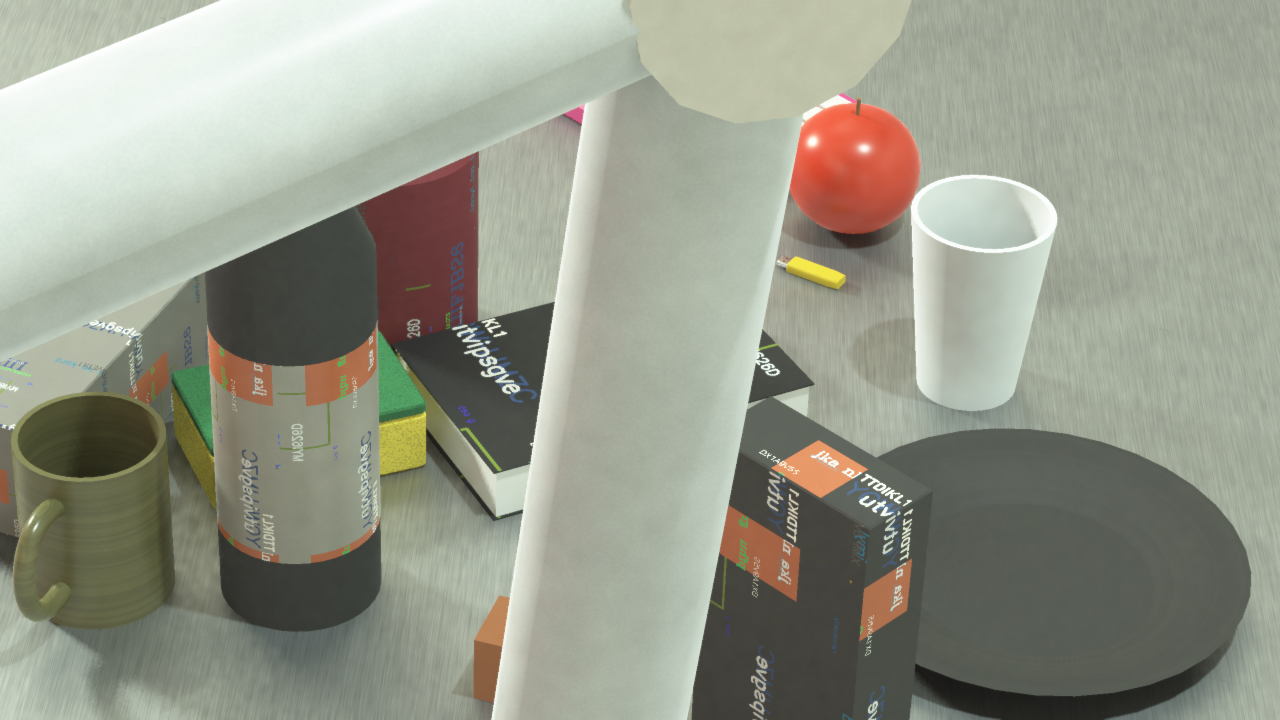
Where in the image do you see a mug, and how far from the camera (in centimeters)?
[94,523], 149.6 centimeters

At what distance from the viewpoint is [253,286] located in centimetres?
142.9

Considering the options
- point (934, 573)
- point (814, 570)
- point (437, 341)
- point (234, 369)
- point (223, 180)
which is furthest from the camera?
point (437, 341)

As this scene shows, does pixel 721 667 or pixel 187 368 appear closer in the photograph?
pixel 721 667

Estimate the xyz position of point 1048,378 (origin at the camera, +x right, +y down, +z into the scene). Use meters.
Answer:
(0.213, 0.010, 1.724)

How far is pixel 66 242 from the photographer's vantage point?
0.792 metres

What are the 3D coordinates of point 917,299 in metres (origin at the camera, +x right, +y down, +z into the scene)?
(0.141, -0.031, 1.679)

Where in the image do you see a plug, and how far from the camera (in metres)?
(812, 271), 1.791 metres

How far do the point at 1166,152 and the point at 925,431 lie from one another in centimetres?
32.6

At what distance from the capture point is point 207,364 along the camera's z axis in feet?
5.387

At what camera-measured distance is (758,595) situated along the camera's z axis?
139.0 centimetres

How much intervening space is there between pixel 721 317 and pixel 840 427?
0.753m

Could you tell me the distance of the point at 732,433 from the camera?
97.0 centimetres

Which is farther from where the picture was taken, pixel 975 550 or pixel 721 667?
pixel 975 550

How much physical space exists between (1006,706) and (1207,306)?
1.195 feet

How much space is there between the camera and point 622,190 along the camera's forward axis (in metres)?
0.915

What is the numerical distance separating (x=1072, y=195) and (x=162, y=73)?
112.8cm

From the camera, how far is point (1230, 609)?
154.3 cm

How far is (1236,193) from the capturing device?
1883 millimetres
